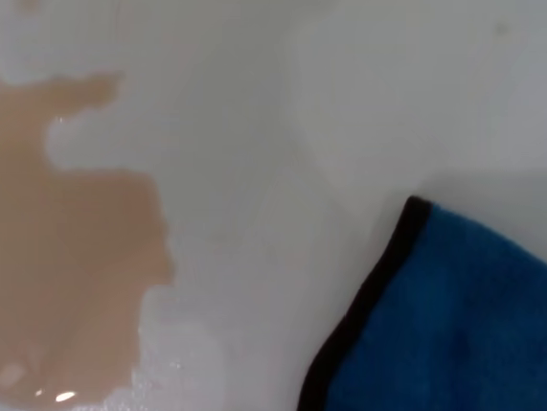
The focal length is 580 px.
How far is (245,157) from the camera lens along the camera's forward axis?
21.7 cm

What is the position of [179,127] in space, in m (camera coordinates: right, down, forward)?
(-0.035, -0.029, 0.218)

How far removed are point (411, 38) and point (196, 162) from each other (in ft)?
0.32

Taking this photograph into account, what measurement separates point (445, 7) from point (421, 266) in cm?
10.7

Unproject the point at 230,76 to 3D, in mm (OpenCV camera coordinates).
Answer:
(-16, -50, 224)

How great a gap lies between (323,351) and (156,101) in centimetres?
11.0

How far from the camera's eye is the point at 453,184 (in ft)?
0.72

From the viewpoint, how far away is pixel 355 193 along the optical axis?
217 millimetres

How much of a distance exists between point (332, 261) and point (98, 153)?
0.09m

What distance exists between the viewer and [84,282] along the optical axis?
8.05 inches

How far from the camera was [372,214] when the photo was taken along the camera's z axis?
215 millimetres

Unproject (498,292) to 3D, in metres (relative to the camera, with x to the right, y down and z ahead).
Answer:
(0.079, 0.031, 0.203)

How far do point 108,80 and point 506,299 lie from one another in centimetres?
16.5

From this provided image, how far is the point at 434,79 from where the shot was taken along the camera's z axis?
22.8cm

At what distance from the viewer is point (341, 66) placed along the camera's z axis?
0.23 meters

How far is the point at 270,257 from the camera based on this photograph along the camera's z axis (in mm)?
210

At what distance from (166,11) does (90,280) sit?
0.11 meters

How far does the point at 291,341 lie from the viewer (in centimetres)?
20.4
